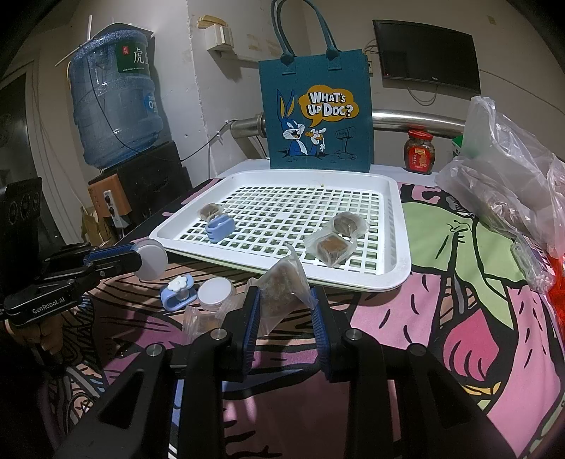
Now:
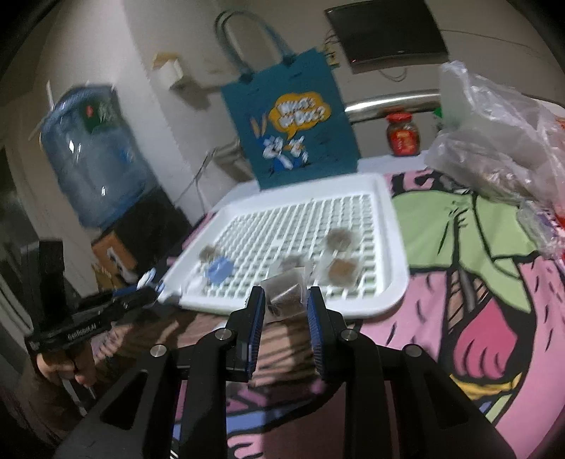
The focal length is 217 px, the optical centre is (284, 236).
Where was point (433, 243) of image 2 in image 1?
[432, 249]
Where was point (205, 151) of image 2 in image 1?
[225, 119]
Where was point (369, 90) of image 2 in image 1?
[394, 106]
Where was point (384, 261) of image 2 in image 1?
[386, 252]
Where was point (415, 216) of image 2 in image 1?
[418, 223]
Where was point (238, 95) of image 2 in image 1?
[274, 73]
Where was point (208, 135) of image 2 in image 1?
[232, 105]
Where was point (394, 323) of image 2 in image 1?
[388, 310]
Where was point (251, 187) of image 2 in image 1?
[261, 164]
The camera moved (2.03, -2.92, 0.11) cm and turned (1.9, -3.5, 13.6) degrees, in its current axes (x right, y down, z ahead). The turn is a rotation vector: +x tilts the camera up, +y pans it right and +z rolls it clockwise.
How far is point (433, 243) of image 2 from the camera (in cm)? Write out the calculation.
Same point in image 1: (432, 249)
Lens distortion: too large to triangulate
Estimated depth ≈ 20.4 cm
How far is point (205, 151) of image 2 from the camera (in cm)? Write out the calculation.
Same point in image 1: (225, 119)
Lens distortion: too large to triangulate
Estimated depth ≈ 61.3 cm
